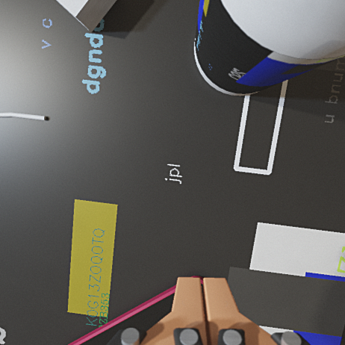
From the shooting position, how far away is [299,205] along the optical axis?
0.237m

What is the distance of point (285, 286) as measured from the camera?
0.817 ft

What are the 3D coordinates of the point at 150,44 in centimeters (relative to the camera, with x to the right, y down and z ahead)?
(-1.7, -9.6, 22.1)

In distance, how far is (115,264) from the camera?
25.1 cm

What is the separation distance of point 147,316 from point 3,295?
0.130 m

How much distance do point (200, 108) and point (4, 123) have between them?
15.6 cm

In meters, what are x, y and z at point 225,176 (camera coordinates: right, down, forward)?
(0.043, 0.003, 0.235)

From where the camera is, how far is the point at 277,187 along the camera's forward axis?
0.772 feet

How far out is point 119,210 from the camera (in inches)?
9.58

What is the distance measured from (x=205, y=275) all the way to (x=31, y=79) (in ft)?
0.697

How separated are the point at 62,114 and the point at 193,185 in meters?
0.119

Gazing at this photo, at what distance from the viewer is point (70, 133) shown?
0.769 ft

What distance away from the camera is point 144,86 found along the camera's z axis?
22.6 cm

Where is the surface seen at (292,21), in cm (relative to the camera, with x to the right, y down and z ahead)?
(3.0, -3.7, 7.4)

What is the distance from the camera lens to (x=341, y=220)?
23.8cm

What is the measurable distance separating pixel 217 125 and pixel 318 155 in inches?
3.22

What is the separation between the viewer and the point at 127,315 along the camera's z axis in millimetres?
251

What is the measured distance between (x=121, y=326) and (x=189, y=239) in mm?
96
